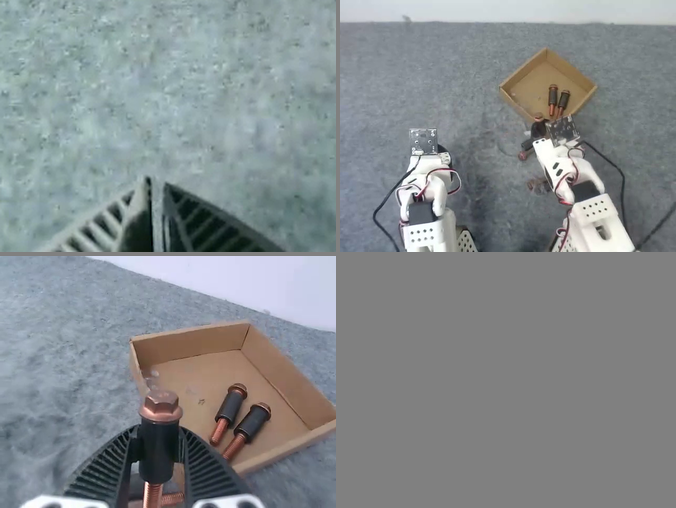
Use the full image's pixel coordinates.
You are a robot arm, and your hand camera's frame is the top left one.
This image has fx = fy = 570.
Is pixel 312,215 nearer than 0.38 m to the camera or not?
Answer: yep
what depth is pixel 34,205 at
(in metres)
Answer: 0.188 m
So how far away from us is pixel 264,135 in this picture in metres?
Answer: 0.184 m
